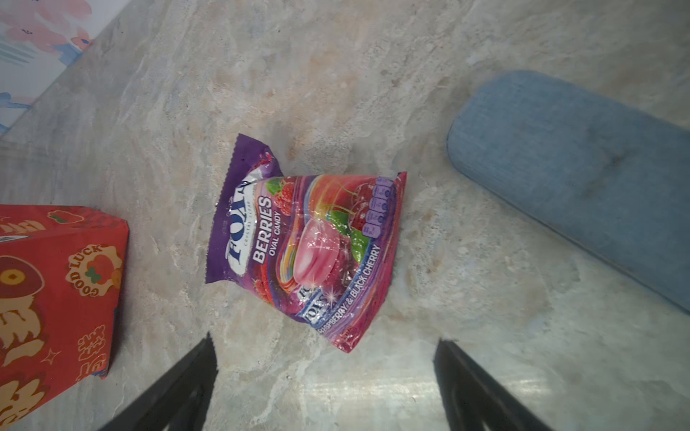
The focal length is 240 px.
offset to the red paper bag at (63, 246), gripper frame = 28.2 centimetres to the left, 5.8 centimetres down and 16.1 centimetres forward
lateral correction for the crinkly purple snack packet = left
